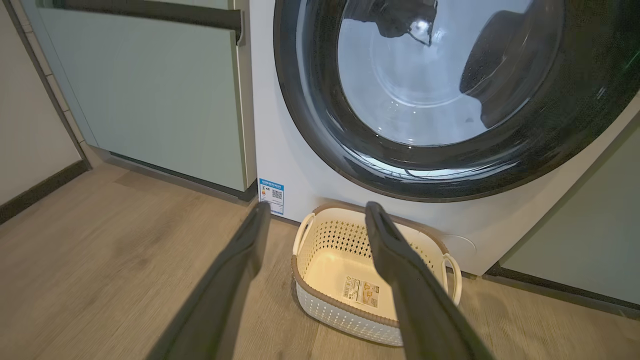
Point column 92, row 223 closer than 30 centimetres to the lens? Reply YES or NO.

NO

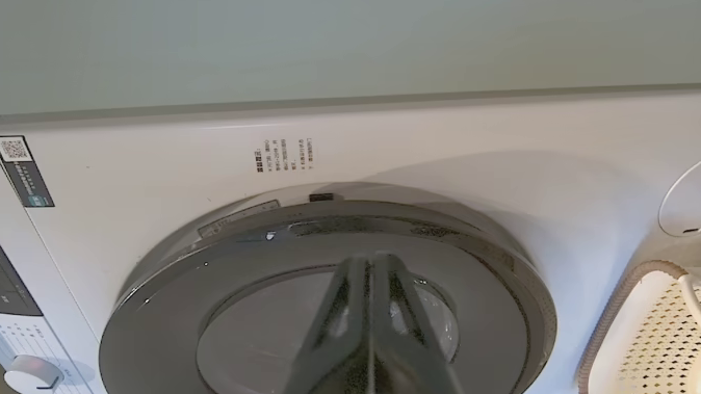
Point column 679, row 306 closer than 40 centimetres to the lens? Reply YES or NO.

NO

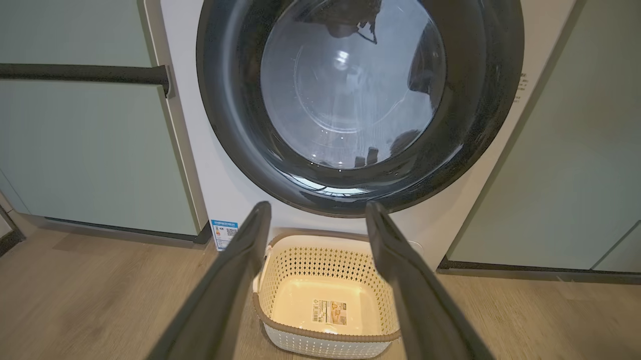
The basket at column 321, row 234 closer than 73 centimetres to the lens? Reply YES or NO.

YES

